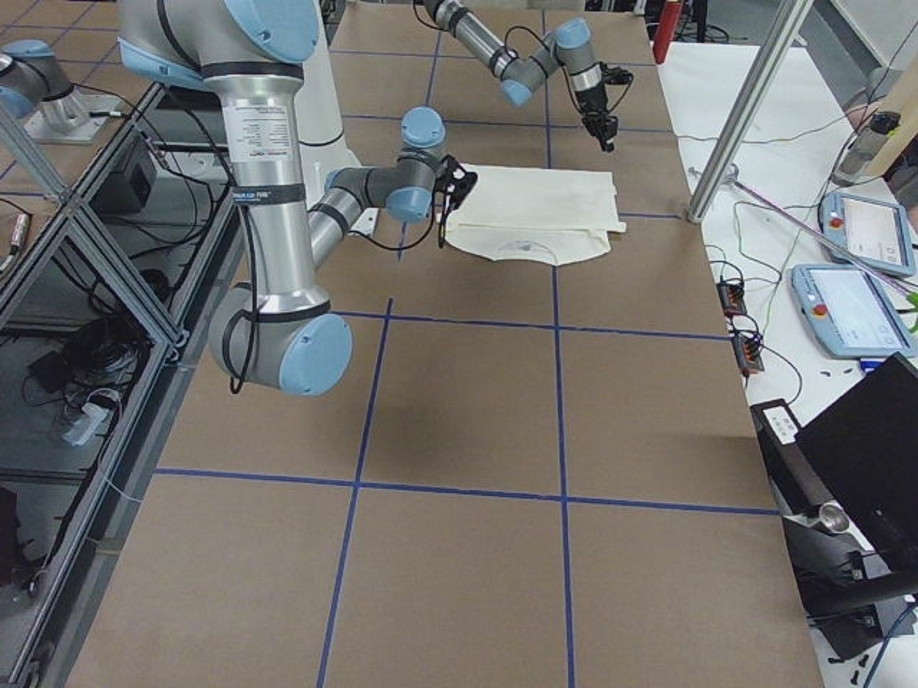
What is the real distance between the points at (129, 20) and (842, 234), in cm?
173.4
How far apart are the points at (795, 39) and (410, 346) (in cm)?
98.2
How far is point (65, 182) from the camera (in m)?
1.540
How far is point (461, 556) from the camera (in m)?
0.949
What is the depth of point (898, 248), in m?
1.519
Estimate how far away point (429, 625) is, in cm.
88.6
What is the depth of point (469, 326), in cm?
123.9
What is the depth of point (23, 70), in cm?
149.3
